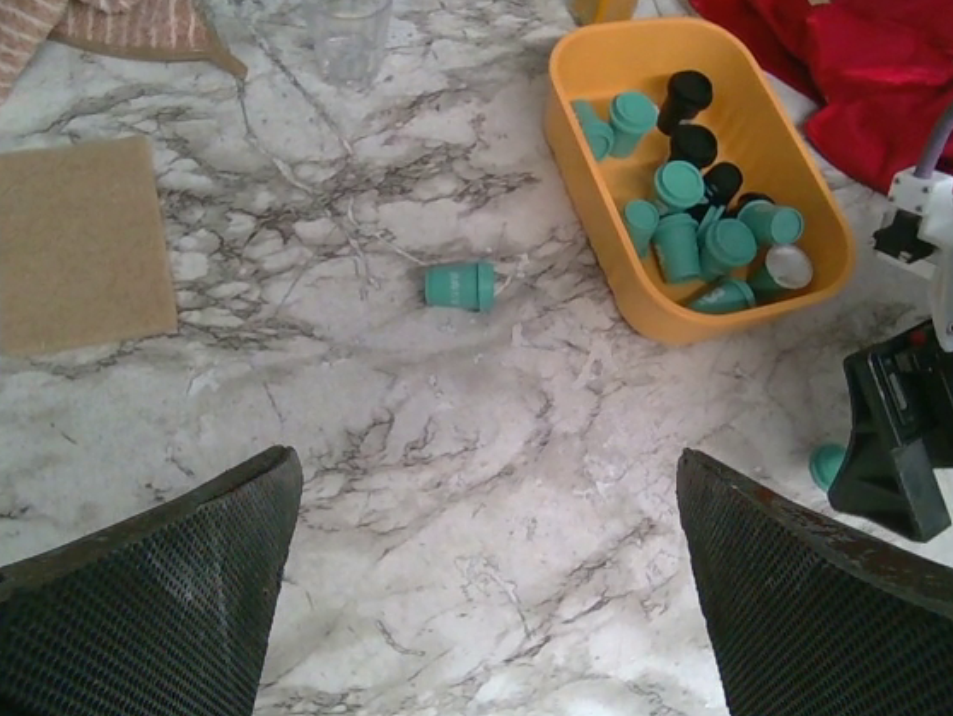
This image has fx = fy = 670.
**Question:** If the photo were flipped horizontally, which side would the red cloth at (x=878, y=53) be on, right or left?
**Answer:** Left

**Question:** To make the centring error on the red cloth at (x=878, y=53) worse, should the camera be rotated right or left?
**Answer:** Left

